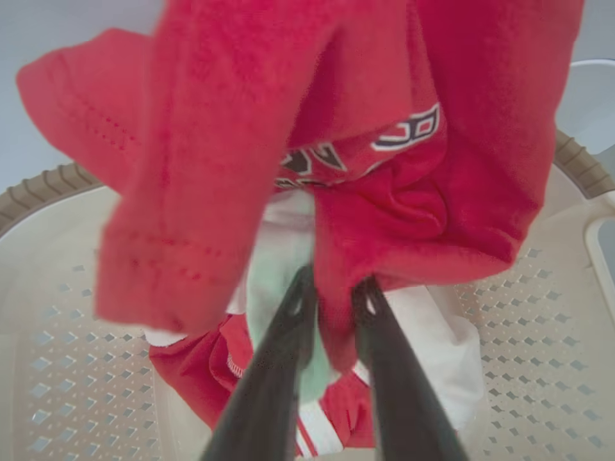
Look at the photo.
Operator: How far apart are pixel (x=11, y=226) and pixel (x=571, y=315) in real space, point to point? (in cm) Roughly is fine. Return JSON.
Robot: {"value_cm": 25}
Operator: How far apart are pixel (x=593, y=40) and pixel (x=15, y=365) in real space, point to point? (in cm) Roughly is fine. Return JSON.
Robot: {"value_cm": 34}
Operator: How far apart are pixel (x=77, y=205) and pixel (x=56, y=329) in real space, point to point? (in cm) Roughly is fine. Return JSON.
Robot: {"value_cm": 10}
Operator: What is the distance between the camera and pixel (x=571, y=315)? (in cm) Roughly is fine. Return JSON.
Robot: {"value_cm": 12}
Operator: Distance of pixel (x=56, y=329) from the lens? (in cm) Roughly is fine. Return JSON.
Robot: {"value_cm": 20}
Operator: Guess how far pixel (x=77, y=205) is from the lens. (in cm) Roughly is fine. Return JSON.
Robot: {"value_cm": 15}
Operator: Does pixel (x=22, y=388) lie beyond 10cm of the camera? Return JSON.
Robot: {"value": true}
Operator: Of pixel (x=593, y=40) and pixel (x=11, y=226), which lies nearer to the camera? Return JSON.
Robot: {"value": "pixel (x=593, y=40)"}
